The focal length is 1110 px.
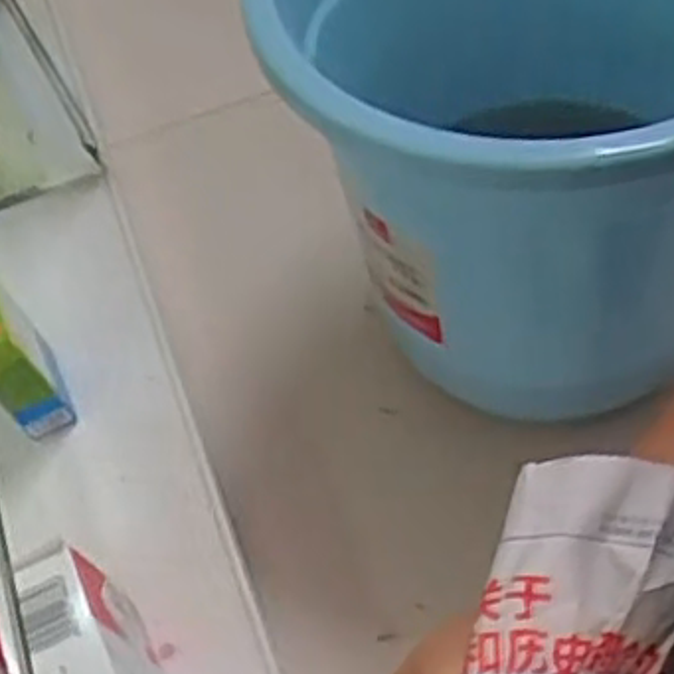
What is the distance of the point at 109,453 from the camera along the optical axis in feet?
2.264

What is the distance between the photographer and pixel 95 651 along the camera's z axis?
1.663 ft

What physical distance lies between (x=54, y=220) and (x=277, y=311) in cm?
21.1

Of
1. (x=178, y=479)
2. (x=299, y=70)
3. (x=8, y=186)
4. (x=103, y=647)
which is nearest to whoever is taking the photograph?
(x=103, y=647)

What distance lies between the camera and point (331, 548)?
749 millimetres

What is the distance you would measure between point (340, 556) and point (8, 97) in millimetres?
419

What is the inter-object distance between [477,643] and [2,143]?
0.592 metres

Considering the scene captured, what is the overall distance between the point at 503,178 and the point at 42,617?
295mm

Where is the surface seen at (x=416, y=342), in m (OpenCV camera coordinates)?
(0.054, 0.004, 0.748)

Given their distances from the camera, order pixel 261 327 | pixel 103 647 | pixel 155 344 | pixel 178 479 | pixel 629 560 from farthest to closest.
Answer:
pixel 261 327
pixel 155 344
pixel 178 479
pixel 103 647
pixel 629 560

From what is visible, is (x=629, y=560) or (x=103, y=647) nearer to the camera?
(x=629, y=560)

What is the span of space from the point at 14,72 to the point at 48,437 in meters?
0.328

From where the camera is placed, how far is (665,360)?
718 millimetres

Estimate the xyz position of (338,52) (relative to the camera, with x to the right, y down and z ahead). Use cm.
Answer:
(0.2, -18.3, 73.3)

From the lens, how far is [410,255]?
663mm

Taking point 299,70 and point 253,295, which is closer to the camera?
point 299,70

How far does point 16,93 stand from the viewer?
869 mm

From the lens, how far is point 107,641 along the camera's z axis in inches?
20.50

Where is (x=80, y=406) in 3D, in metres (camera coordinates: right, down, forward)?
(-0.158, 0.044, 0.709)

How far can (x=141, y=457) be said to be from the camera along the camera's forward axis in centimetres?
68.4

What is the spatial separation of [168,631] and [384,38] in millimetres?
413

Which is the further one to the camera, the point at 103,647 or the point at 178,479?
the point at 178,479

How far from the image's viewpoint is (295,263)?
3.156 ft
